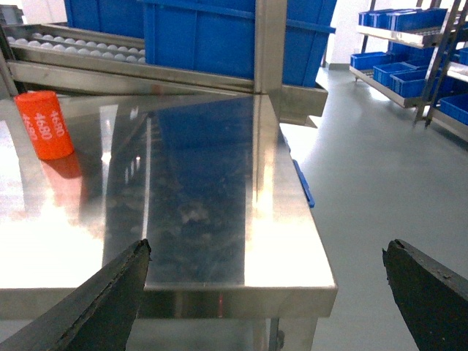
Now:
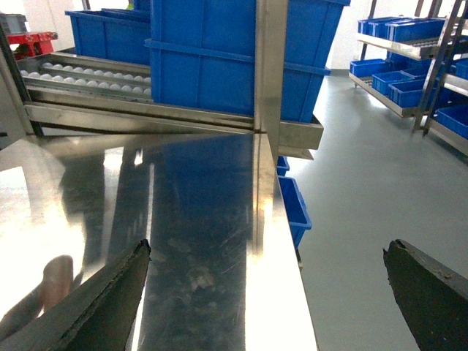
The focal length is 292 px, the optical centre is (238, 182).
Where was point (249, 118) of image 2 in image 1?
[249, 80]
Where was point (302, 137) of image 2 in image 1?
[305, 103]
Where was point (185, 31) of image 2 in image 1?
out of view
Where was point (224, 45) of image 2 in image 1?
[223, 0]
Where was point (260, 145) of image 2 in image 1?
[261, 104]
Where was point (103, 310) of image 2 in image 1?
on the gripper
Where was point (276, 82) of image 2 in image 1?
[278, 36]
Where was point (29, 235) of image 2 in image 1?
out of view
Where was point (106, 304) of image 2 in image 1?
on the gripper
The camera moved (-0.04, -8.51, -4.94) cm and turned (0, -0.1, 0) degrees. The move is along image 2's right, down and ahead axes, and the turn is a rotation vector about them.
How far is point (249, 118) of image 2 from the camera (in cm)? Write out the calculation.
Same point in image 1: (249, 80)
Lens distortion: small
Corrected for the turn = (249, 80) rotated by (0, 0.1, 0) degrees = (250, 80)
Shift in y = 80 - 118 = -38 px
Pixels from centre = 80 - 182 = -102 px
Depth = (focal length · move down - pixels from centre · move ahead) / shift = (292 · (-8.51) - (-102) · (-4.94)) / (-38) = (-2484.92 - 503.88) / (-38) = -2988.8 / (-38) = 78.7 cm
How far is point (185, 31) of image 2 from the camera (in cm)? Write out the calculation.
Same point in image 1: out of view, so can't triangulate
Estimated depth ≈ 72.3 cm
